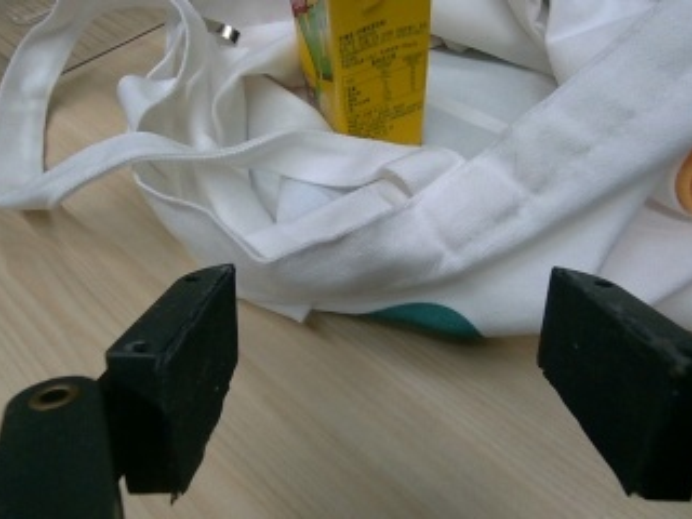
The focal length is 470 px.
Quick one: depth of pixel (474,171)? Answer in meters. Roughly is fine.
0.16 meters
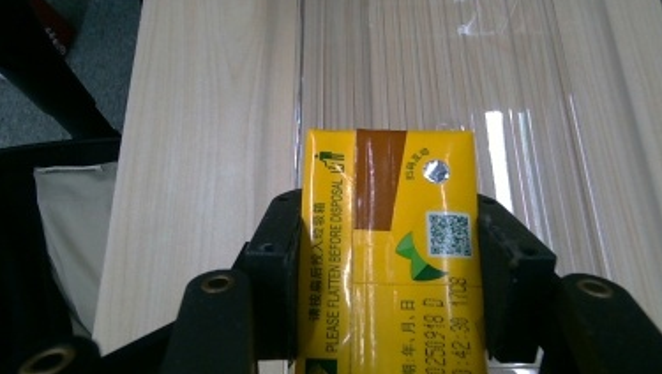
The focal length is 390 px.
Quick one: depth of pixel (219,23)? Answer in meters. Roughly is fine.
0.26 meters
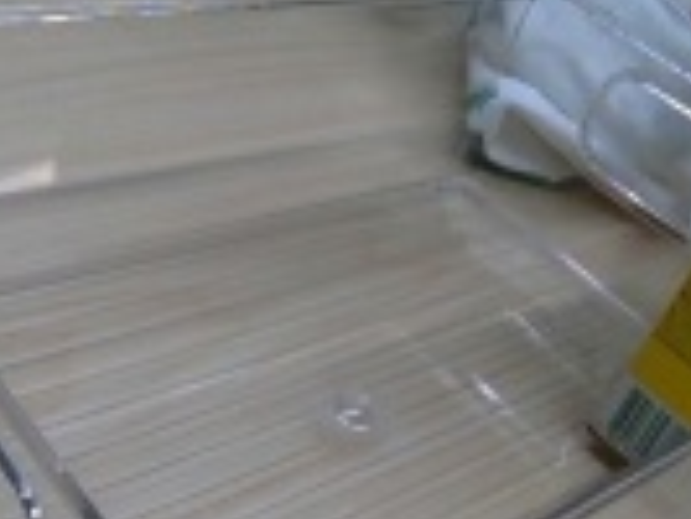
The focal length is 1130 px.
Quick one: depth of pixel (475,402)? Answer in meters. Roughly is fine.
0.32 meters
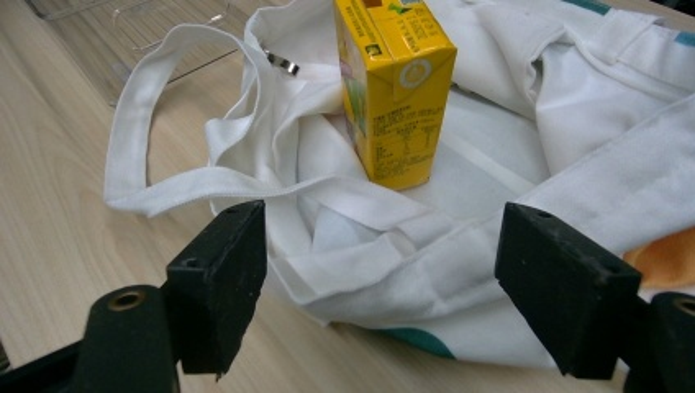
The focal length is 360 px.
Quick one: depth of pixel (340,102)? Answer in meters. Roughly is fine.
0.24 meters
